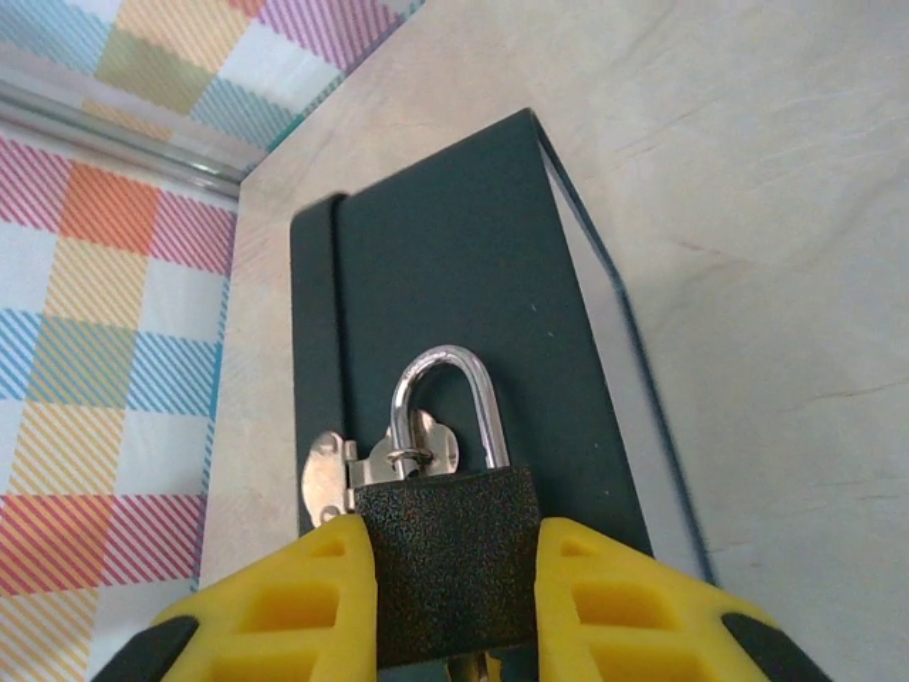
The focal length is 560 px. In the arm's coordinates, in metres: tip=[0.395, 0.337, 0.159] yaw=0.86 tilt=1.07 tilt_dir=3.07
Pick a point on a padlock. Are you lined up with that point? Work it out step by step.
Padlock: at (448, 546)
Going straight down, the gripper lands at: (456, 553)
Offset right in the picture ≈ 0.004 m
Offset up in the picture ≈ 0.001 m
Picture right, in the arm's axes = (cos(yaw), sin(yaw)) = (cos(0.86), sin(0.86)) = (0.652, 0.758)
Picture up, in the arm's axes = (-sin(yaw), cos(yaw)) = (-0.758, 0.652)
Move = offset right × picture right + offset up × picture up = 0.004 × (0.652, 0.758) + 0.001 × (-0.758, 0.652) = (0.002, 0.004) m
Goal = tip + move = (0.395, 0.337) + (0.002, 0.004) = (0.397, 0.341) m
Distance to move = √(0.002² + 0.004²) = 0.004 m
Lined up (within 0.02 m)? 0.004 < 0.02, so yes
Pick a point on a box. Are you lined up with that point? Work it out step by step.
Box: at (455, 284)
Going straight down, the gripper lands at: (456, 553)
Offset right in the picture ≈ -0.015 m
Offset up in the picture ≈ 0.059 m
Picture right, in the arm's axes = (cos(yaw), sin(yaw)) = (cos(0.86), sin(0.86)) = (0.652, 0.758)
Picture up, in the arm's axes = (-sin(yaw), cos(yaw)) = (-0.758, 0.652)
Move = offset right × picture right + offset up × picture up = -0.015 × (0.652, 0.758) + 0.059 × (-0.758, 0.652) = (-0.055, 0.027) m
Goal = tip + move = (0.395, 0.337) + (-0.055, 0.027) = (0.340, 0.364) m
Distance to move = √((-0.055)² + 0.027²) = 0.061 m
Lined up (within 0.02 m)? 0.061 ≥ 0.02, so no
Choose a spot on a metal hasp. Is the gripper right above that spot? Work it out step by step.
Metal hasp: at (357, 471)
Going straight down, the gripper lands at: (456, 553)
Offset right in the picture ≈ -0.037 m
Offset up in the picture ≈ 0.017 m
Picture right, in the arm's axes = (cos(yaw), sin(yaw)) = (cos(0.86), sin(0.86)) = (0.652, 0.758)
Picture up, in the arm's axes = (-sin(yaw), cos(yaw)) = (-0.758, 0.652)
Move = offset right × picture right + offset up × picture up = -0.037 × (0.652, 0.758) + 0.017 × (-0.758, 0.652) = (-0.037, -0.017) m
Goal = tip + move = (0.395, 0.337) + (-0.037, -0.017) = (0.358, 0.320) m
Distance to move = √((-0.037)² + (-0.017)²) = 0.041 m
Lined up (within 0.02 m)? 0.041 ≥ 0.02, so no
